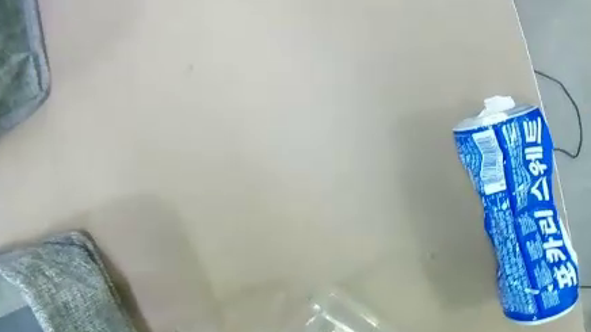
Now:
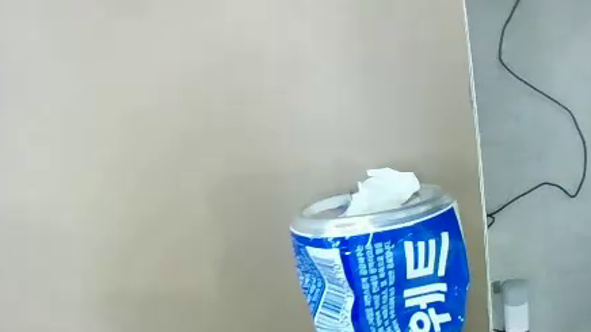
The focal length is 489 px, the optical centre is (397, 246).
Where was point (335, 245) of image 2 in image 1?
[490, 128]
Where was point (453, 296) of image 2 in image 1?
[546, 155]
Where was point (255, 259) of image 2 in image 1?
[422, 164]
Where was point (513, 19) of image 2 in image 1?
hidden
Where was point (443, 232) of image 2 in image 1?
[538, 118]
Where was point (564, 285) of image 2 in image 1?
[581, 236]
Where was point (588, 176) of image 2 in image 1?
[585, 137]
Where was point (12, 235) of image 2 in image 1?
[237, 179]
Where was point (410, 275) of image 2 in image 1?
[527, 140]
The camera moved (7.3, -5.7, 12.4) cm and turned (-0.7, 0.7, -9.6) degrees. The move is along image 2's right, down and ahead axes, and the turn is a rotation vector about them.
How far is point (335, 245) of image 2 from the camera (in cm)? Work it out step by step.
Same point in image 1: (490, 128)
Lens distortion: small
With the camera's turn undone = (490, 128) rotated by (0.7, -0.7, 9.6) degrees = (503, 139)
Parallax in x = 503 - 335 = 168 px
Pixels from centre = 503 - 397 = 106 px
Depth = (focal length * move right - pixels from centre * move ahead) / parallax = (489 * 7.3 - 106 * 12.4) / 168 = (3569.7 - 1314.4) / 168 = 2255.3 / 168 = 13.4 cm
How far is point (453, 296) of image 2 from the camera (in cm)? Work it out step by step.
Same point in image 1: (546, 155)
Lens distortion: too large to triangulate
Estimated depth: about 14.6 cm
